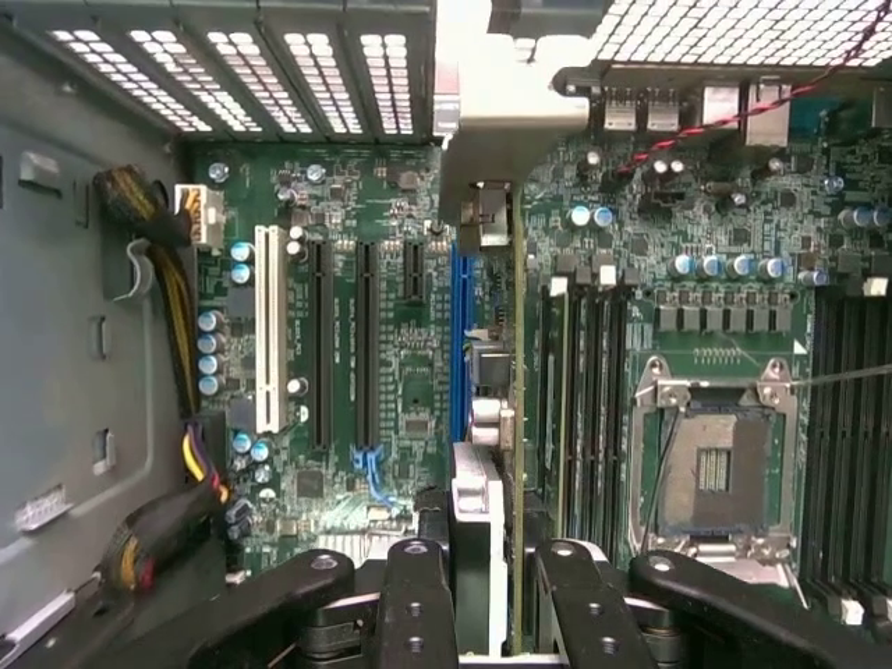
the CPU socket width across: 78 mm
sensor-to-CPU socket distance: 248 mm
the motherboard z-depth: 243 mm
